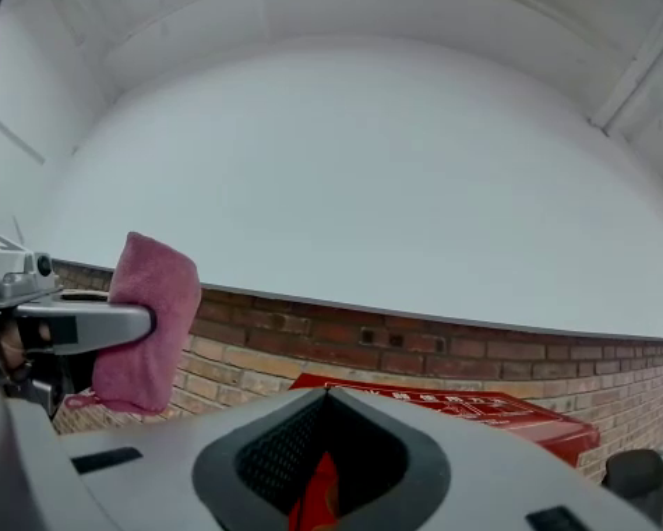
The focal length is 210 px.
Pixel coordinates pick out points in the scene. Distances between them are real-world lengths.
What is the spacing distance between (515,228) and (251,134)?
78.0 centimetres

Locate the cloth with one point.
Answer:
(173, 289)

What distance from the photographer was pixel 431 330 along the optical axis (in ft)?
1.691

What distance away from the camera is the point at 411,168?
500 millimetres

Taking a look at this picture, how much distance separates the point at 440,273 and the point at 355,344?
27.4cm

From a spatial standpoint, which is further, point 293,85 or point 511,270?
point 293,85

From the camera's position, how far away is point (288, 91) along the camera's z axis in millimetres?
601

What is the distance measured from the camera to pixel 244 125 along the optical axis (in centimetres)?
58.2

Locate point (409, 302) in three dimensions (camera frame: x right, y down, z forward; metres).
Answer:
(0.158, 0.074, 0.406)

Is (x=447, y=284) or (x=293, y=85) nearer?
(x=447, y=284)

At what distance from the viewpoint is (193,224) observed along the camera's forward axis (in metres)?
0.505

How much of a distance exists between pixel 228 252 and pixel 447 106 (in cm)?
81.9

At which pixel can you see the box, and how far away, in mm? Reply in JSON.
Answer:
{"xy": [472, 407], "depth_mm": 191}

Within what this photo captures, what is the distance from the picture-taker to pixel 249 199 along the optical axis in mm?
507

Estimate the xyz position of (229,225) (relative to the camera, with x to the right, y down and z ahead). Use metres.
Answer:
(-0.251, -0.100, 0.491)

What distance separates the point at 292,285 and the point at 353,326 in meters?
0.208

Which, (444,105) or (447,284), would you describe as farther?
(444,105)

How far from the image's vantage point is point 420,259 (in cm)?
42.9

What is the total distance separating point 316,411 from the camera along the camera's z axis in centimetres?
9.4
